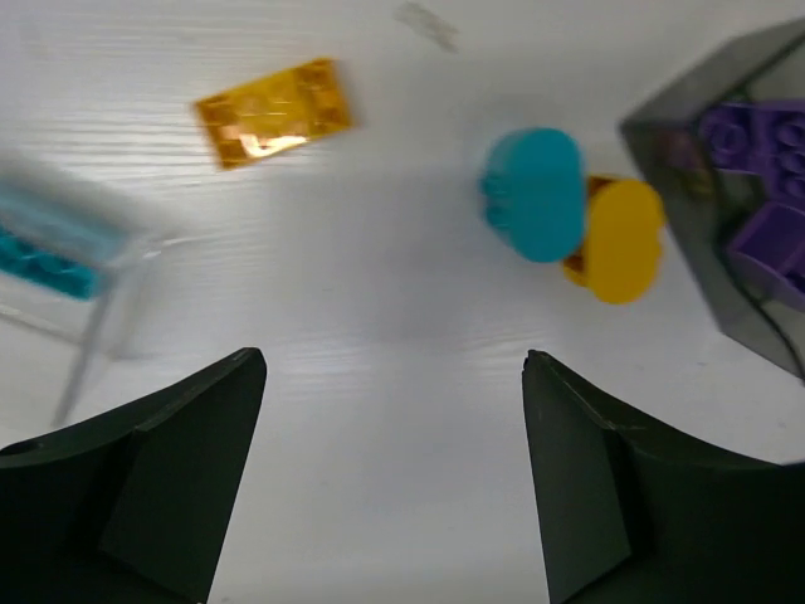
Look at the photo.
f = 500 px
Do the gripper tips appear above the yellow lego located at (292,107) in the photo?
No.

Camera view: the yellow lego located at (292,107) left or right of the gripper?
Left.

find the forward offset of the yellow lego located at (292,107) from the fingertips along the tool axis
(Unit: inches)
About 4.8 inches.

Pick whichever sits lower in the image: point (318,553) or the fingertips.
Point (318,553).

